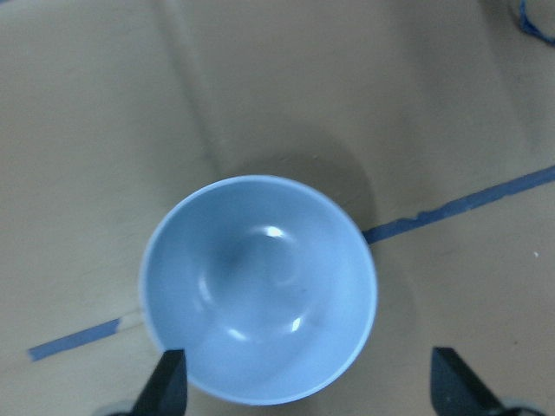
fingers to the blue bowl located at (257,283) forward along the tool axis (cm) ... 11.7
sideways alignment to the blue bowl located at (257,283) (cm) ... left 2.8
